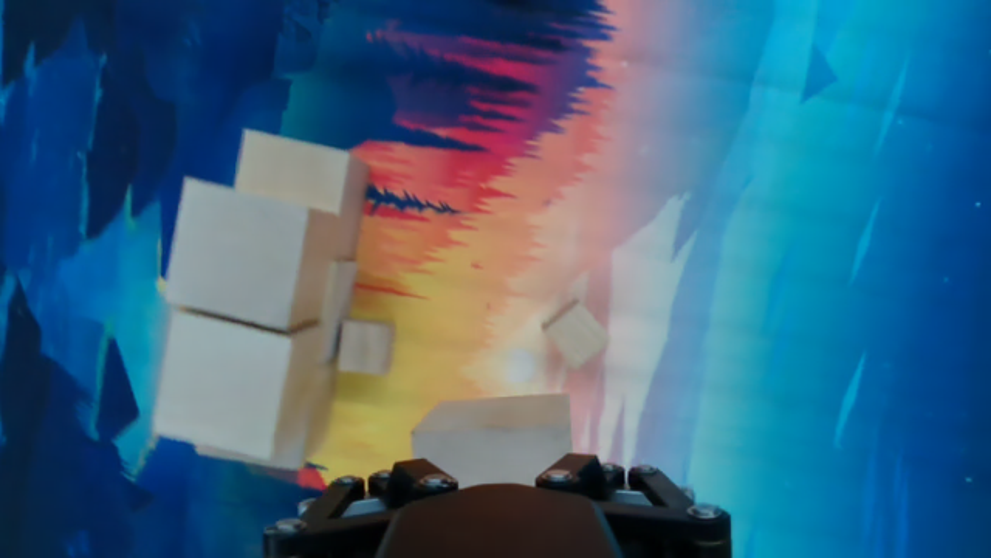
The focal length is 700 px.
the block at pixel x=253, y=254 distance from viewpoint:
0.33 m
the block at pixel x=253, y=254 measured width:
0.08 m
